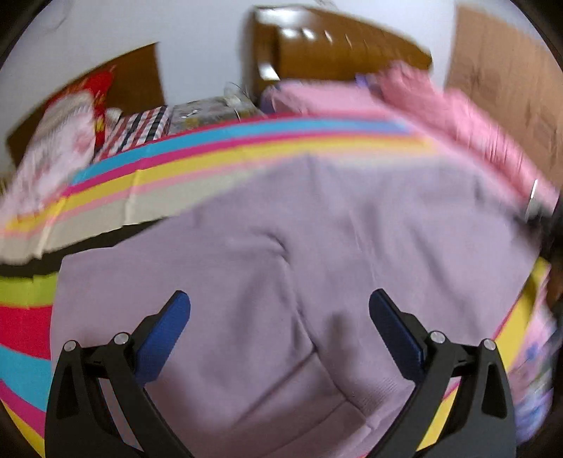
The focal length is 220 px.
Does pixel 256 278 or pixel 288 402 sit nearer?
pixel 288 402

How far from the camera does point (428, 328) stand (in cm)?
13.3

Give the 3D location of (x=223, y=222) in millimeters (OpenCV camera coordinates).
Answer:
(-53, -9, 200)

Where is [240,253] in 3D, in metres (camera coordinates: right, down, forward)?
(-0.033, 0.018, 0.179)

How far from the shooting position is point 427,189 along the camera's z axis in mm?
248

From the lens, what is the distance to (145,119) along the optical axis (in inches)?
37.11

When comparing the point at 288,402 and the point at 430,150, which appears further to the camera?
the point at 430,150

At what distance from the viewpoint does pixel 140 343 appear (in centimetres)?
6.1

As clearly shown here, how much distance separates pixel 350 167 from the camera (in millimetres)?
283

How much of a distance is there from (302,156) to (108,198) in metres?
0.278

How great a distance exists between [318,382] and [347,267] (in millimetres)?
94

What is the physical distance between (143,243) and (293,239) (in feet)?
0.471

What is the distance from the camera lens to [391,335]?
0.084 meters

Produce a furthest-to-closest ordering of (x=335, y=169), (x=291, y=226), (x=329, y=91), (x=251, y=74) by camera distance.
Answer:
(x=251, y=74), (x=329, y=91), (x=335, y=169), (x=291, y=226)

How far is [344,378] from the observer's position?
11.6cm

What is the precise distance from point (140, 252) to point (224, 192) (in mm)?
108

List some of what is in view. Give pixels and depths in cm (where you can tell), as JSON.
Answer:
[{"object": "pink quilt", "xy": [475, 123]}, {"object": "striped blanket", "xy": [211, 148], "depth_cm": 31.5}]

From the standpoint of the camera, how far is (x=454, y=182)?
0.260 meters
